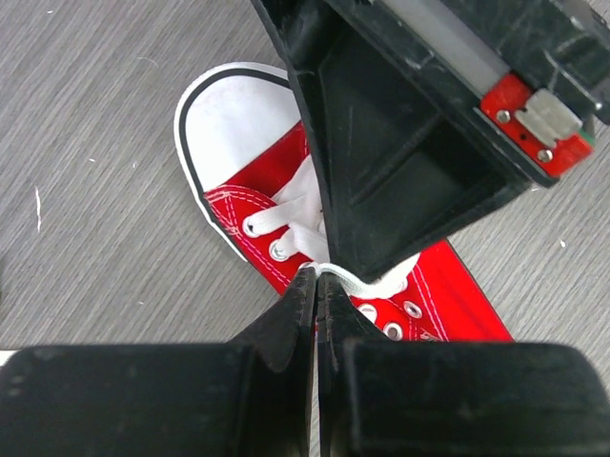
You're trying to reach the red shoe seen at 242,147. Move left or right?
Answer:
Left.
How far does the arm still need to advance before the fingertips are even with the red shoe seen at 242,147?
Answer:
Roughly 6.5 centimeters.
